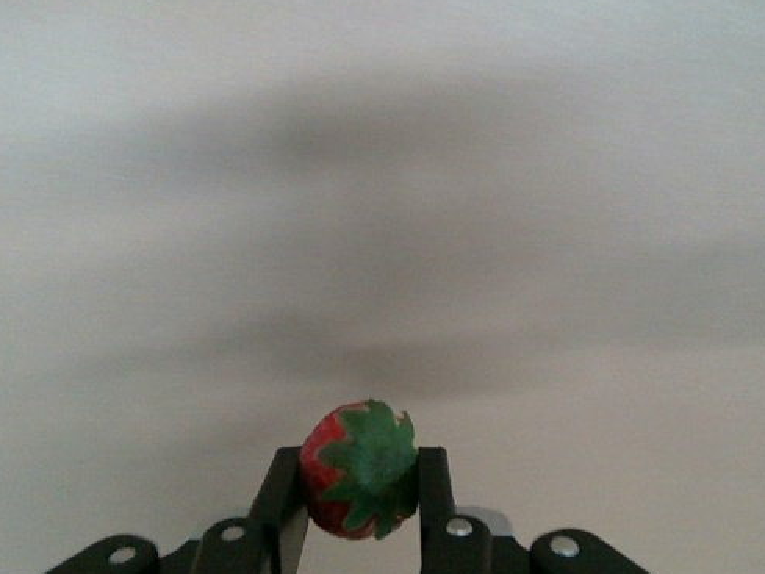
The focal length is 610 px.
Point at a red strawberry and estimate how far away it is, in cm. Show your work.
Position in the image: (357, 455)
Endpoints: (359, 402), (359, 537)
Size in the image = 537 - 402 = 135 px
Real size ~ 3.0 cm
Depth = focal length * real size / size in the image = 610 * 3.0 / 135 = 13.6 cm
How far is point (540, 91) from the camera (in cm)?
19.8
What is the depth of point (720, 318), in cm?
21.7
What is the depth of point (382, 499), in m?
0.136
